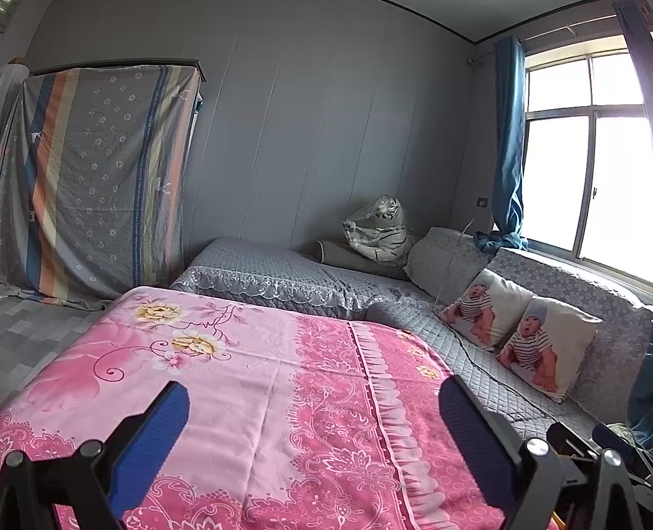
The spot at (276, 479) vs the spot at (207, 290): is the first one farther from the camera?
No.
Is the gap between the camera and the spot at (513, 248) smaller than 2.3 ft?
No.
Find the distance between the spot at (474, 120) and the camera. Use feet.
8.2
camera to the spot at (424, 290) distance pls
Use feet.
7.1
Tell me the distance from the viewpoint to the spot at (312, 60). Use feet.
7.2
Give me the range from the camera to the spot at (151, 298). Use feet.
2.1
